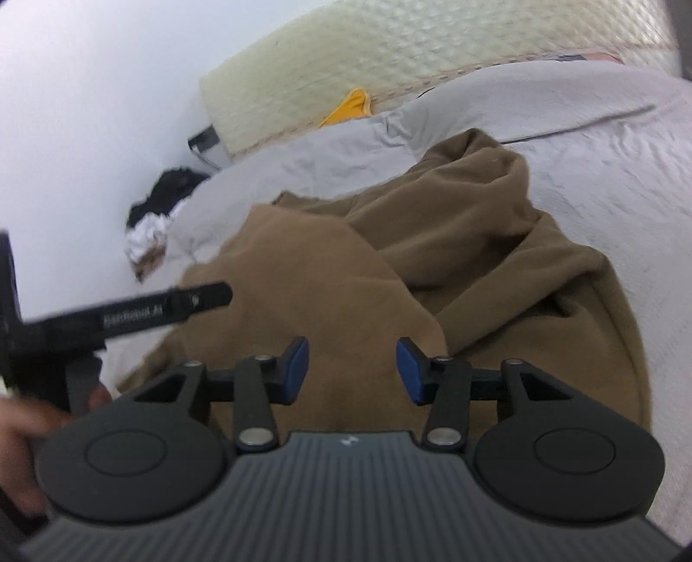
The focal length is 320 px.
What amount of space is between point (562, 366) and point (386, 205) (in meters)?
0.201

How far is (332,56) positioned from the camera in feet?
2.812

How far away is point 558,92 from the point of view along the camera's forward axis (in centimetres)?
48.1

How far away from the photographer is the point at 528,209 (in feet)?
0.869

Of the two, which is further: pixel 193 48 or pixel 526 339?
pixel 193 48

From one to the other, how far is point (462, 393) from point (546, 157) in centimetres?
52.6

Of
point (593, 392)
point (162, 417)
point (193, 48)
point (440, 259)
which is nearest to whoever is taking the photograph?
point (162, 417)

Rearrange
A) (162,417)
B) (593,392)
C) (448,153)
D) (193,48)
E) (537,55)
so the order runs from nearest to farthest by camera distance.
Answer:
(162,417), (593,392), (448,153), (537,55), (193,48)

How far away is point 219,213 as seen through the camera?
2.573ft

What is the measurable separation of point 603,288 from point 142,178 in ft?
5.240

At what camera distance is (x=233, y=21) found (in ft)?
2.756

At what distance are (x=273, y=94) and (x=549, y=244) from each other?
40.77 inches

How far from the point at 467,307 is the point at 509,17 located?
38.70 inches

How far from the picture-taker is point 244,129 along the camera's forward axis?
1060mm

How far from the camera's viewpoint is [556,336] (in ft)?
0.621

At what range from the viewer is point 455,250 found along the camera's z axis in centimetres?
25.3

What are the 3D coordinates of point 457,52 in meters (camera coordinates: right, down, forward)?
(0.321, -0.656, 0.767)

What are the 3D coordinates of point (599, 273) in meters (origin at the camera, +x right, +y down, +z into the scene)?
(0.195, 0.003, 0.195)

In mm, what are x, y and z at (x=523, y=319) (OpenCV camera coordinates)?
(129, 38, 211)

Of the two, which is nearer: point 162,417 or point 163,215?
point 162,417

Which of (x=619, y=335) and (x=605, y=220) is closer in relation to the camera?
(x=619, y=335)

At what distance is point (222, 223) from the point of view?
0.771 m

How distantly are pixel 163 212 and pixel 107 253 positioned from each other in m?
0.305
